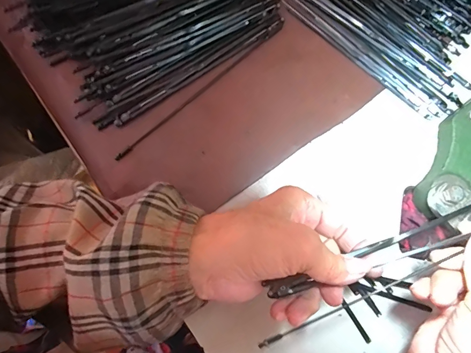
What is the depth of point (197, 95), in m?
0.331
